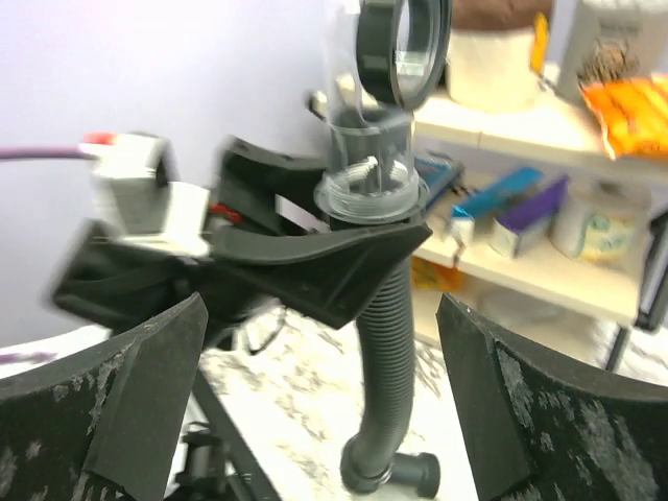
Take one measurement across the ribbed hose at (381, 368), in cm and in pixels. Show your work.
Physical span ~ 4.3 cm
Endpoints: (363, 367), (413, 371)
Apparent span = sqrt((413 - 363)**2 + (371 - 367)**2) = 50 px
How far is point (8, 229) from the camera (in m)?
0.524
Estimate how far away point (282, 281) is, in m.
0.232
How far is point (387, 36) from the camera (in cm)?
18.2
